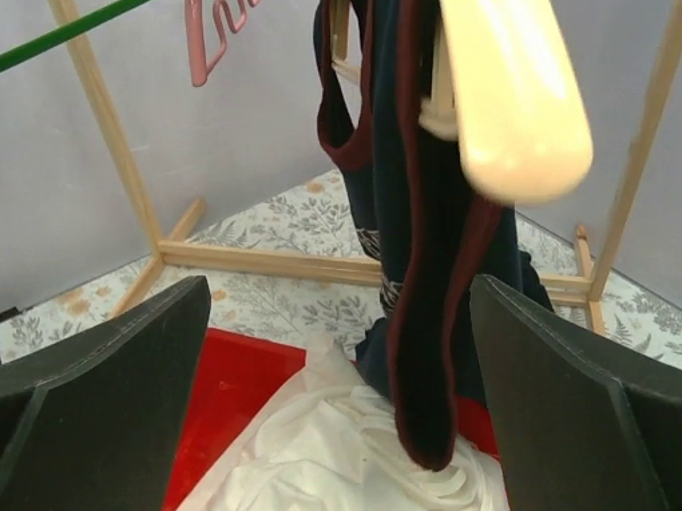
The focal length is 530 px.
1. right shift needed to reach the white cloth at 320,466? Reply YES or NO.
NO.
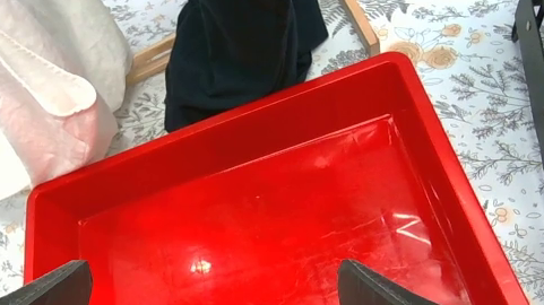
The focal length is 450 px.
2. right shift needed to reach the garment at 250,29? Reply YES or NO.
YES.
